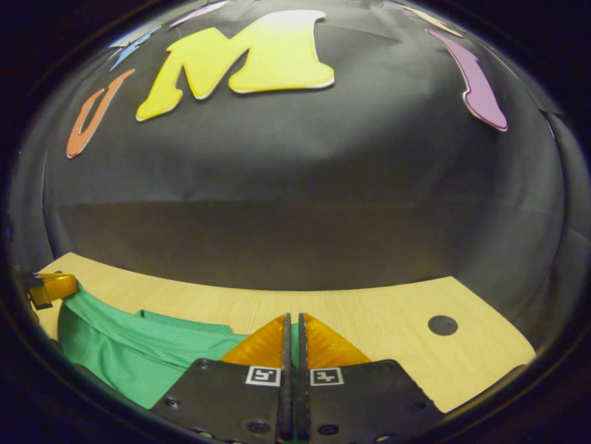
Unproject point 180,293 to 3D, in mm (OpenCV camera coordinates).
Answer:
(-205, 141, 285)

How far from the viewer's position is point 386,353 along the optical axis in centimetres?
17.5

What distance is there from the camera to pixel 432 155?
0.21m

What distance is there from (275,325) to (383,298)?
246 mm

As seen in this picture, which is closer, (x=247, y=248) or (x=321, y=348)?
(x=321, y=348)

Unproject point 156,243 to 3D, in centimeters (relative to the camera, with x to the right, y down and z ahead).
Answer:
(-23.3, 3.8, 26.8)

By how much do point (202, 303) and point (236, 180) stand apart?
22.5 cm

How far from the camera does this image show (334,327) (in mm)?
234

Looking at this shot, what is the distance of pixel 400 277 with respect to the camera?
12.09 inches

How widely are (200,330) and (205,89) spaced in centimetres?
38.9

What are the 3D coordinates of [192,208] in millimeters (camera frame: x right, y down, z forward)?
(-143, -22, 246)

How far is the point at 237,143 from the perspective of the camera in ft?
0.73

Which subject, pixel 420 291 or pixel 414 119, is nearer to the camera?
pixel 414 119

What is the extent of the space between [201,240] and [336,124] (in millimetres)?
258

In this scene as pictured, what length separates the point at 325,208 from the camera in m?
0.25

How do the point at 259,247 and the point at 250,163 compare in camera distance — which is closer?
the point at 250,163

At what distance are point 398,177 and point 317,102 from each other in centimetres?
15.1

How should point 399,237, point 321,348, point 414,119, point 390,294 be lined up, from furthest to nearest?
point 390,294, point 399,237, point 414,119, point 321,348

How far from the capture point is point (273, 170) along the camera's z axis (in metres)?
0.23

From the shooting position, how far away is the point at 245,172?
0.23 m

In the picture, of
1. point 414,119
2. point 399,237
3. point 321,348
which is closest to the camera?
point 321,348

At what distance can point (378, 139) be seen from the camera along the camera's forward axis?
209 mm

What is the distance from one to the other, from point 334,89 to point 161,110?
26.8 cm
